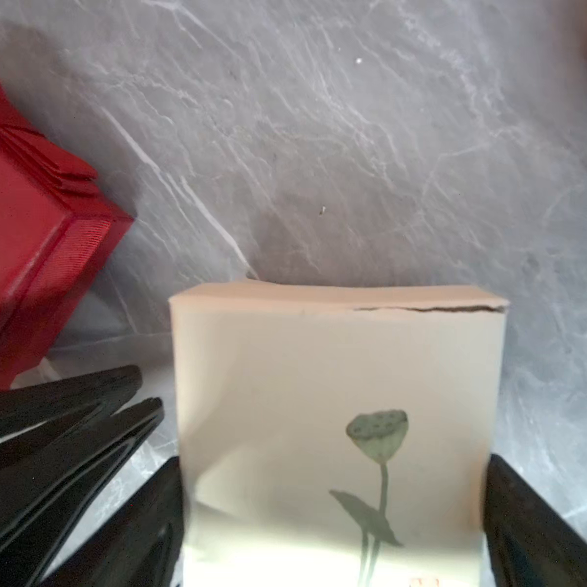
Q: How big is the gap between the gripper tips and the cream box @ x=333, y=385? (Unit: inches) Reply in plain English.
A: Distance from the claw tips to the cream box @ x=333, y=385 is estimated at 1.1 in.
